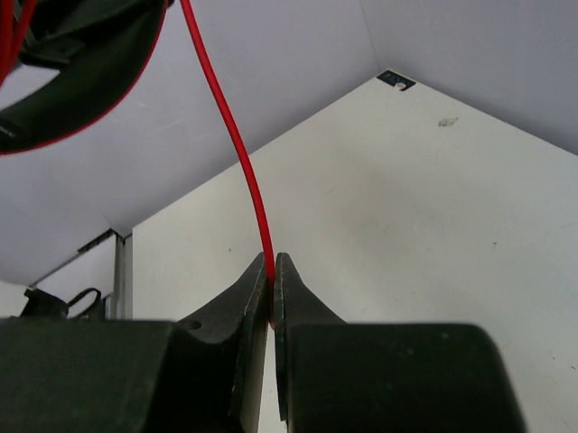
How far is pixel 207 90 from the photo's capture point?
73.1 cm

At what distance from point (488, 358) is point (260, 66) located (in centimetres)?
78.8

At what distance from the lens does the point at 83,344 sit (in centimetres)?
3.3

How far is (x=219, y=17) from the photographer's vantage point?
2.167 feet

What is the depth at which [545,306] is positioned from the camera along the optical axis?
0.364 metres

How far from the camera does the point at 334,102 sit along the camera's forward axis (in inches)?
31.79

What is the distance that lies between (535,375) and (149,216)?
79.1 cm

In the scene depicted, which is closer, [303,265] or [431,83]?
[303,265]

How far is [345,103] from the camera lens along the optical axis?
78.0cm

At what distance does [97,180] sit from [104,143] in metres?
0.089

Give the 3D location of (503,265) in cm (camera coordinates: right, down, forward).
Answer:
(25.0, 5.1, 40.9)

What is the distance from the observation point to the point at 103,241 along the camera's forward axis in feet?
2.736

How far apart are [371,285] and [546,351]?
194 mm

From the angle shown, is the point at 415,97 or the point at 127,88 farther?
the point at 415,97

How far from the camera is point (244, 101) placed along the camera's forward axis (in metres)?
0.770

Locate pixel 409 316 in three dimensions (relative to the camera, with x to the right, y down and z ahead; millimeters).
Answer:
(143, 112, 418)

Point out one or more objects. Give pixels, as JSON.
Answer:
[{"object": "cord", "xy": [237, 135]}]

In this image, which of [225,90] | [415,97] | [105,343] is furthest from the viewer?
[225,90]
